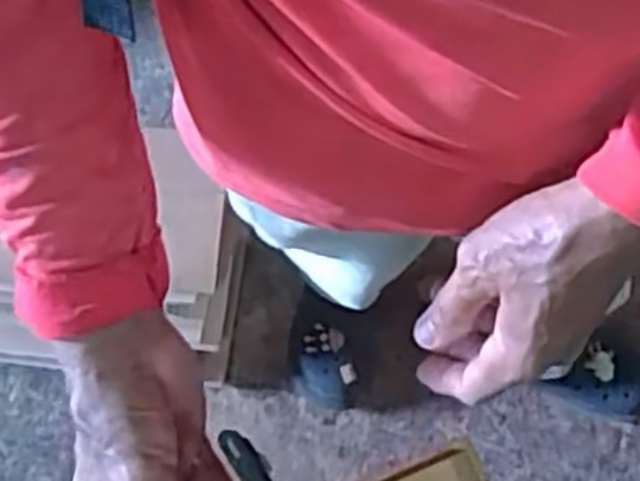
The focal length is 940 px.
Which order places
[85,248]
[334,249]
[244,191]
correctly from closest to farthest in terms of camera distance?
[85,248], [244,191], [334,249]

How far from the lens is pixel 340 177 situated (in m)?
0.51

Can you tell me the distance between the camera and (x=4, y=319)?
52.09 inches

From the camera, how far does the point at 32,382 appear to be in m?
1.39

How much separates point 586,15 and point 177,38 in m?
0.21

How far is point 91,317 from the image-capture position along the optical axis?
46.2cm

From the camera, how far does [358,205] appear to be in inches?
21.38

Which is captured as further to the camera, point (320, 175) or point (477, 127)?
point (320, 175)

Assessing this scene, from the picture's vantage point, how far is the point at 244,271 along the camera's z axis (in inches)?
54.52

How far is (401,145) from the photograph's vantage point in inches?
17.46

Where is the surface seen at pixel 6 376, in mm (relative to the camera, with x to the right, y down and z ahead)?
(-441, 191, 1388)

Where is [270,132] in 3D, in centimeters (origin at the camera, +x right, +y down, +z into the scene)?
(-2.5, -5.5, 47.9)

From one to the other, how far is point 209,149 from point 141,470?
17.9 centimetres

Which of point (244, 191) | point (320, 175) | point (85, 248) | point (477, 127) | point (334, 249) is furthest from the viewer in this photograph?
point (334, 249)

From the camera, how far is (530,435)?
1.34 meters

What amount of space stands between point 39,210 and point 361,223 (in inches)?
7.81

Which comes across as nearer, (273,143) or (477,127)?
(477,127)

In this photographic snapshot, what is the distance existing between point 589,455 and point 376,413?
313 millimetres

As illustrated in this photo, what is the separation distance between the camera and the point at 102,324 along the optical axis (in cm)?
46.6

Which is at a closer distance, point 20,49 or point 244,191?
point 20,49

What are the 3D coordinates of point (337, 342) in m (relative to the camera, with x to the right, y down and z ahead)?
(0.025, 0.141, 1.311)

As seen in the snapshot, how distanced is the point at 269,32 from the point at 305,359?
3.168 feet

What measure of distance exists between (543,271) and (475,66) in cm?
10.8
